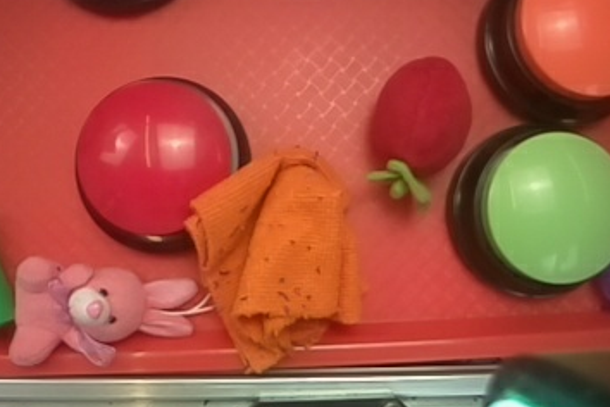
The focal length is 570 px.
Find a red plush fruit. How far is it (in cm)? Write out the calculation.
Position in the image: (421, 116)
Edge pixels: (395, 198), (442, 57)
Span in the image = sqrt((442 - 395)**2 + (198 - 57)**2) = 149 px
Physical span ~ 6.6 cm
Distance = focal length * physical span / span in the image = 570 * 6.6 / 149 = 25.2 cm
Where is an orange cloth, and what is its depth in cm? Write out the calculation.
Position in the image: (280, 254)
Edge pixels: (244, 168), (318, 339)
Span in the image = sqrt((318 - 244)**2 + (339 - 168)**2) = 186 px
Physical span ~ 8.6 cm
Distance = focal length * physical span / span in the image = 570 * 8.6 / 186 = 26.4 cm
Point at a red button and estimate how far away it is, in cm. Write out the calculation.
Position in the image: (155, 156)
Edge pixels: (102, 226), (205, 88)
Span in the image = sqrt((205 - 102)**2 + (226 - 88)**2) = 172 px
Physical span ~ 8.0 cm
Distance = focal length * physical span / span in the image = 570 * 8.0 / 172 = 26.5 cm
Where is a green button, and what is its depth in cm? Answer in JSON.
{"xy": [557, 207], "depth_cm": 25.2}
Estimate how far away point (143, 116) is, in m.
0.252
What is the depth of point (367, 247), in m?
0.286
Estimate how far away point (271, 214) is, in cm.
24.8
